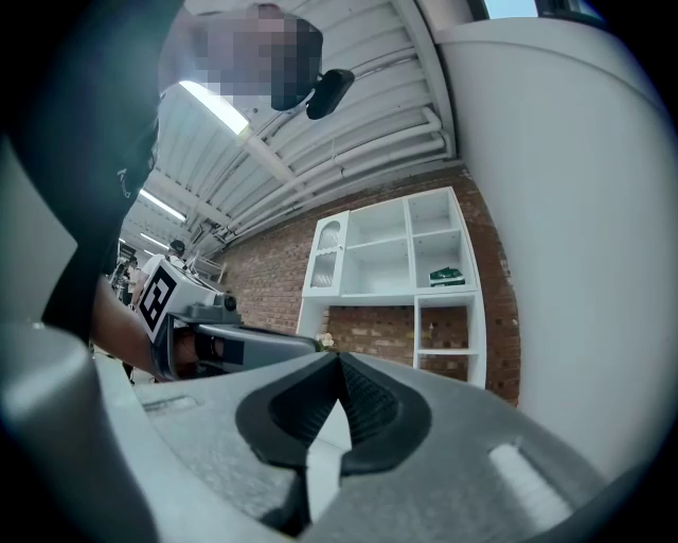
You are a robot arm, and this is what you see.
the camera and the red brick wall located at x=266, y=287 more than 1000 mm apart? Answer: Yes.
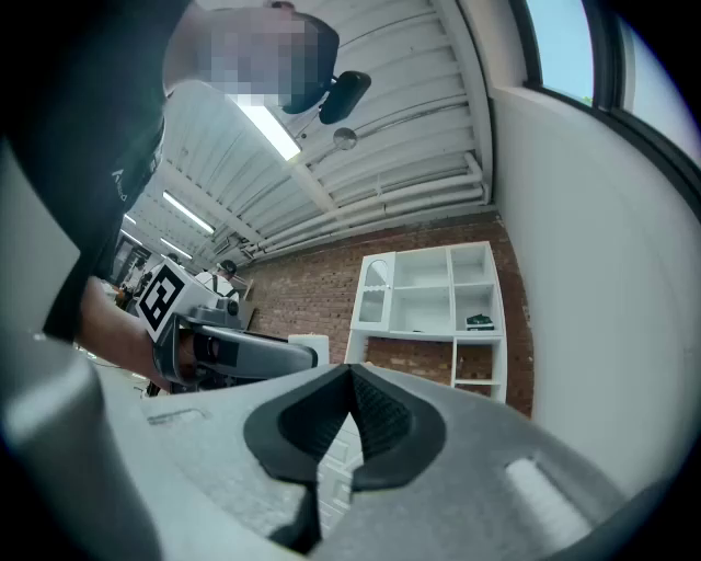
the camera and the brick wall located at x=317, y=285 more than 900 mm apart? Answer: Yes.
